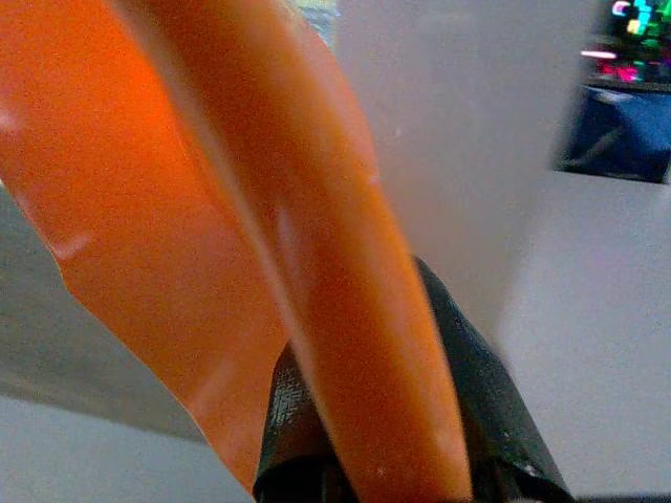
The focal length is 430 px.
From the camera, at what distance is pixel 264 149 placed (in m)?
0.07

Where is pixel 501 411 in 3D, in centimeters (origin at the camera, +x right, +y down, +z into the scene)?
(2.5, 2.5, 6.3)

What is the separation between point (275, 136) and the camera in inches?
2.66

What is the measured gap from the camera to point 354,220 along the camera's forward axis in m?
0.07

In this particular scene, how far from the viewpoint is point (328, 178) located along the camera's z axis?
0.223ft

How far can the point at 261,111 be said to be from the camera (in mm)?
68

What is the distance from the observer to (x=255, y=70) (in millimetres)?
67

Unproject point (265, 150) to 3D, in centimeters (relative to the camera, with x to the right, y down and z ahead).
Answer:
(-1.1, -1.5, 6.8)

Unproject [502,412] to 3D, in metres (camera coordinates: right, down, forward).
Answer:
(0.026, 0.025, 0.063)

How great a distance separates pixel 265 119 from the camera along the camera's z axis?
68mm

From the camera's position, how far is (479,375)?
0.218ft

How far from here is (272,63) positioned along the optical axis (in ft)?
0.23
